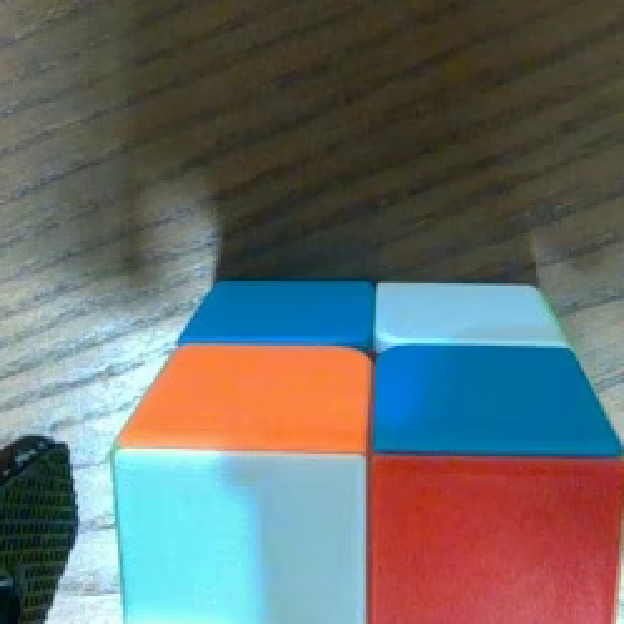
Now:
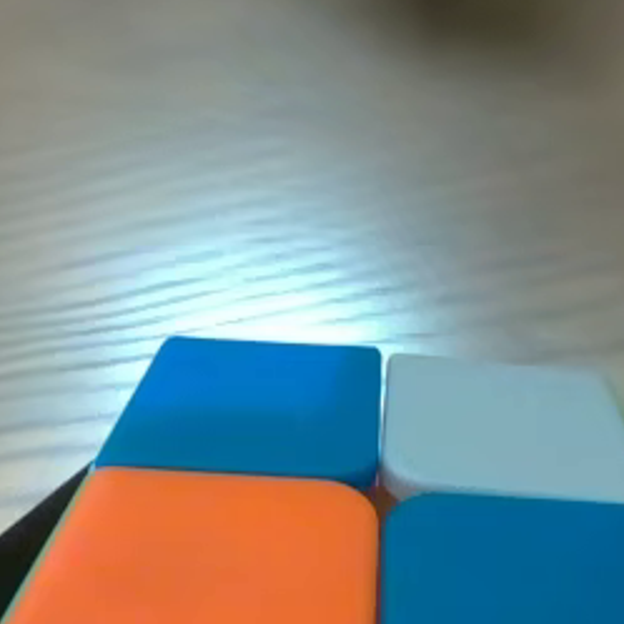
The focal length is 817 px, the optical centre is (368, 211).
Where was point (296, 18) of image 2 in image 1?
out of view
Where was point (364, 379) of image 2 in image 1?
on the gripper
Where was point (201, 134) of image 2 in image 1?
out of view
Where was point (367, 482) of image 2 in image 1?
on the gripper
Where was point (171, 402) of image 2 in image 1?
on the gripper
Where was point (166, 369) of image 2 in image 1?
on the gripper
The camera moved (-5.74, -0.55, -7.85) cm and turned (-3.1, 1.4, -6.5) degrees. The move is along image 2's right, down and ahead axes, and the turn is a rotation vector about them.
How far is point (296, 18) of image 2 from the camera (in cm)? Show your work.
Same point in image 1: out of view, so can't triangulate
Estimated depth ≈ 19.0 cm
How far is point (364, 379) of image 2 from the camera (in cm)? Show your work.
Same point in image 1: it moves with the camera, so can't triangulate
Estimated depth ≈ 8.4 cm
